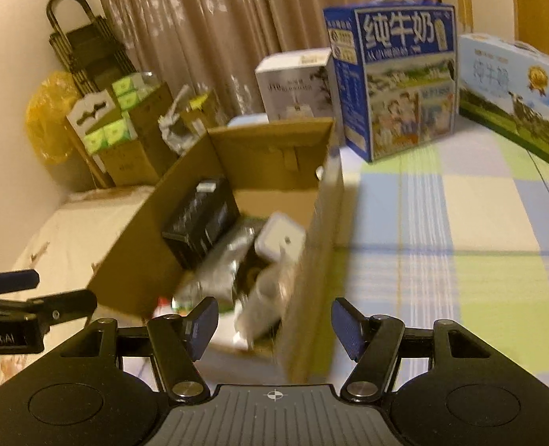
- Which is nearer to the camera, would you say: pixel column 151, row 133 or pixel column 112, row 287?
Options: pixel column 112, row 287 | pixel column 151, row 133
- pixel column 112, row 287
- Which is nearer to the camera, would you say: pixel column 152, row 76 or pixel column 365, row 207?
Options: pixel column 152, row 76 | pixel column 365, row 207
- pixel column 365, row 207
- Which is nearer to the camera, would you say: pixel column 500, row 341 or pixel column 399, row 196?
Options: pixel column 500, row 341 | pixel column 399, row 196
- pixel column 500, row 341
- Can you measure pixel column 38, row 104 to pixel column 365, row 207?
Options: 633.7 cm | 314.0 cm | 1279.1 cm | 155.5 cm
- 155.5 cm
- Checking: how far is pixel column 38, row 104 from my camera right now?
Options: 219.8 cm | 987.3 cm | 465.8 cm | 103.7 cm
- 103.7 cm
